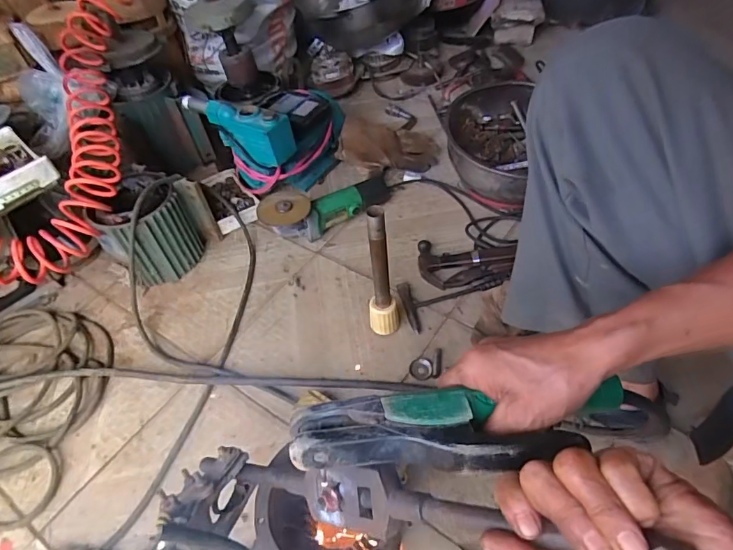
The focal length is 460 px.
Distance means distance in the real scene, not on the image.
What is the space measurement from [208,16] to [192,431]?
0.809m

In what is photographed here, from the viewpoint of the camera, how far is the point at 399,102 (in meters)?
1.269

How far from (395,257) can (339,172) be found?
12.16 inches

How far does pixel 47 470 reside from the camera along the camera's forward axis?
2.244 ft

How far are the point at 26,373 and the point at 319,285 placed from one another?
0.507 m

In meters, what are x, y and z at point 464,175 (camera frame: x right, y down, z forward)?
(0.208, -0.209, 0.965)

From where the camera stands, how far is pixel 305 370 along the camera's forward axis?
0.747m

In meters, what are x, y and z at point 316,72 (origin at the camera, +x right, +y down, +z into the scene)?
(-0.138, -0.558, 1.281)

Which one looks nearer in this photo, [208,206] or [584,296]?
[584,296]

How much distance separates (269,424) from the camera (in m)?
0.698

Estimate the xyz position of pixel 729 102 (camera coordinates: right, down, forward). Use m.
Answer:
(0.274, -0.130, 0.340)

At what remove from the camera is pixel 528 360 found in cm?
33.1

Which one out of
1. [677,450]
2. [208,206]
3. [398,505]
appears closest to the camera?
[398,505]

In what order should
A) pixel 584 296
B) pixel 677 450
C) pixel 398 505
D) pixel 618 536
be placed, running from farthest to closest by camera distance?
pixel 677 450, pixel 584 296, pixel 398 505, pixel 618 536

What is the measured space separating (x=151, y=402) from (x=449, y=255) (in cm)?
57.2

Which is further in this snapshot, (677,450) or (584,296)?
(677,450)

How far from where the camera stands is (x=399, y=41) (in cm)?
126.0

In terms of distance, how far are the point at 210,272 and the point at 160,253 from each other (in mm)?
104

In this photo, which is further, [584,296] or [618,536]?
[584,296]

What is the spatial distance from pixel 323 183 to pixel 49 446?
703mm

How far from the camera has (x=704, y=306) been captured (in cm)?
30.6

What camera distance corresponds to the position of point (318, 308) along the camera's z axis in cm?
83.5

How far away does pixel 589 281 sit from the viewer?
0.488 m
